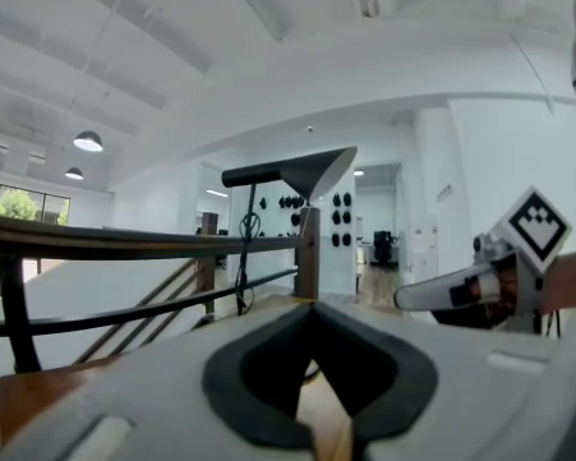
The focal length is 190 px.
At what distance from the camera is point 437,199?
81.64 inches

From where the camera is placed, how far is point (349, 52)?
62.57 inches

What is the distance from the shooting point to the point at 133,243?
0.506m

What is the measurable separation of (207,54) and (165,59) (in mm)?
784

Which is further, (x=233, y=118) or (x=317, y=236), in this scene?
(x=233, y=118)

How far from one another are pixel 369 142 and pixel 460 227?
2.724 meters

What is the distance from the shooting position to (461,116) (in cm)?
112.5

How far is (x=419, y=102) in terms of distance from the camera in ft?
4.432

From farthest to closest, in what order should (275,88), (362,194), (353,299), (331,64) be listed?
(362,194), (353,299), (275,88), (331,64)

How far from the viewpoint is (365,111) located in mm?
1626

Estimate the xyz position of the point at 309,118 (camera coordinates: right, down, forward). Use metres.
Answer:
(0.221, -1.203, 1.839)

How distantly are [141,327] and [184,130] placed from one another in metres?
3.021

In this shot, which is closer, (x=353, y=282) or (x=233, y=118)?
(x=233, y=118)

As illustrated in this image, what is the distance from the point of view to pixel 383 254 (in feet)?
16.802

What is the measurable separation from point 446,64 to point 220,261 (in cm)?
638.5

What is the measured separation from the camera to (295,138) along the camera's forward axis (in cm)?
403.1

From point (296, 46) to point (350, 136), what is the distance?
2107 millimetres

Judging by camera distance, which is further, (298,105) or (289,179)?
(298,105)

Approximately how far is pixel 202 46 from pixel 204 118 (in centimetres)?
124.1

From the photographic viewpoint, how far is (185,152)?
2.806 meters

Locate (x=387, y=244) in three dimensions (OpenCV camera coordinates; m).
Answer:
(2.811, 0.445, 5.071)

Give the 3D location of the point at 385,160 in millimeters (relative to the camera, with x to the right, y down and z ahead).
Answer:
(1889, -1350, 3310)

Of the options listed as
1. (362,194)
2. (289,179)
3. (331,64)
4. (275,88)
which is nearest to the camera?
(289,179)
